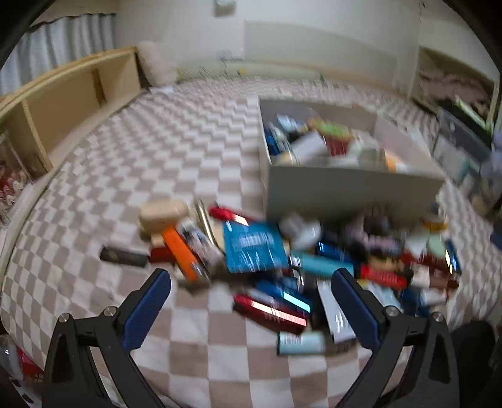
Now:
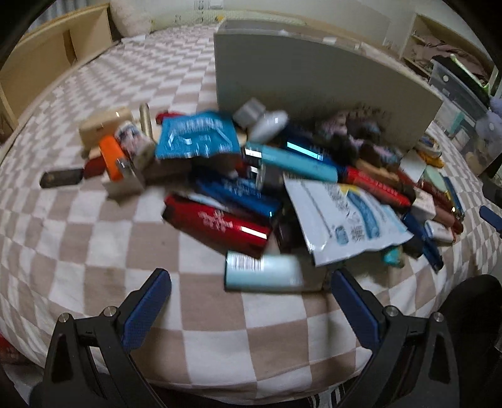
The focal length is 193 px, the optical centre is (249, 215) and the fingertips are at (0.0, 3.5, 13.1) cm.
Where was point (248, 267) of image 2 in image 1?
[293, 341]
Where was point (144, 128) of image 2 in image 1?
[204, 228]
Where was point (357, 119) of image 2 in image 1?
[372, 217]
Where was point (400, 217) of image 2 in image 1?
[397, 296]
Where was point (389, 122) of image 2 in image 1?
[398, 210]
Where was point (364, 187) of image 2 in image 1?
[372, 279]
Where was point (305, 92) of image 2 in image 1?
[334, 202]
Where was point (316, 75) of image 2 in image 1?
[344, 190]
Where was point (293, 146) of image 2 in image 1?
[323, 250]
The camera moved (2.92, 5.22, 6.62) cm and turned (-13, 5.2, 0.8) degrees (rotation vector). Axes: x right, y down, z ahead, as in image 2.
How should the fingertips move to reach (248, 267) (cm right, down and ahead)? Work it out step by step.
Same point in image 1: (293, 341)
Lens distortion: too large to triangulate
Estimated depth ≈ 11.5 cm
Right of the camera = (x − centre x) × depth / focal length = (248 − 249) × 11.5 / 193 = -0.1 cm
Down from the camera = (y − centre y) × depth / focal length = (267 − 215) × 11.5 / 193 = 3.1 cm
Offset = (right, down, depth) − fingertips = (-0.1, 3.1, 11.5) − (0.0, 3.5, 13.1) = (-0.1, -0.4, -1.6) cm
If I closed now, would that point be between the fingertips? yes
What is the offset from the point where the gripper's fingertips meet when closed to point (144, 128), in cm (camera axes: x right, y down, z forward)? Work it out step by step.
Same point in image 1: (204, 228)
Lens distortion: too large to triangulate
Estimated depth ≈ 15.2 cm
Right of the camera ≈ -10.1 cm
Down from the camera ≈ -8.3 cm
Offset = (right, down, depth) − fingertips = (-10.1, -8.3, 15.2) − (0.0, 3.5, 13.1) = (-10.1, -11.8, 2.1) cm
If I closed now, would that point be between the fingertips? no
